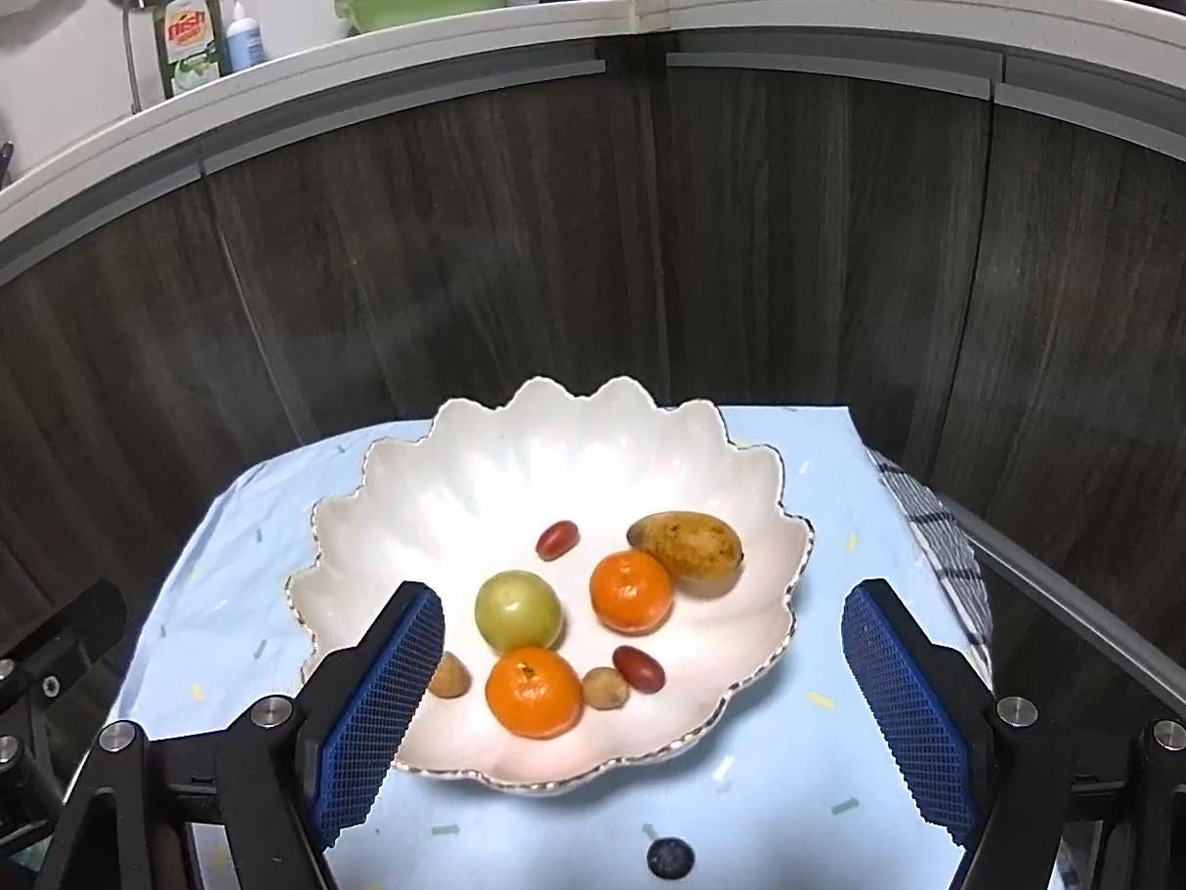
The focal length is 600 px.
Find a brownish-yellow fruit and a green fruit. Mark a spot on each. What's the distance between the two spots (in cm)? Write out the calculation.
Brownish-yellow fruit: at (695, 545), depth ≈ 31.5 cm
Green fruit: at (516, 603), depth ≈ 29.9 cm
Gap across the image ≈ 9.8 cm
Depth gap = 31.5 − 29.9 = 1.6 cm
Straight-line distance = √(gap across the image² + depth gap²) = √(9.8² + 1.6²) = 9.9 cm
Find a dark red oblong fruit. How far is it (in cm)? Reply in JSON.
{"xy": [635, 664], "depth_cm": 29.1}
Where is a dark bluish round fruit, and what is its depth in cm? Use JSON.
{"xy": [668, 859], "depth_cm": 21.6}
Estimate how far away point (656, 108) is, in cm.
58.1
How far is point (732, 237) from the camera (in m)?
0.566
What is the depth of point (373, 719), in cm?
7.7
